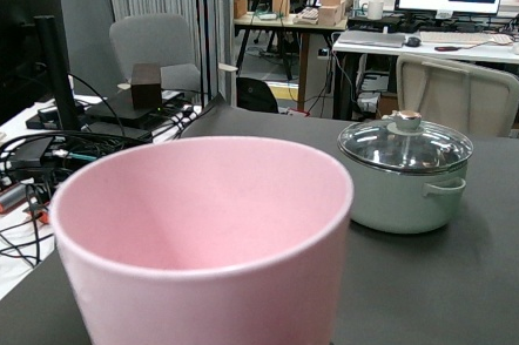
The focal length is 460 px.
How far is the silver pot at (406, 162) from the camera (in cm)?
80.9
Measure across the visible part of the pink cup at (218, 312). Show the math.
Real size: about 5.2 cm
Edge pixels: (81, 312), (334, 312)
Size in the image = 334 - 81 = 253 px
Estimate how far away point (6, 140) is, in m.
1.185
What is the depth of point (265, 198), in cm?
13.6
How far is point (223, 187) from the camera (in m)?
0.138
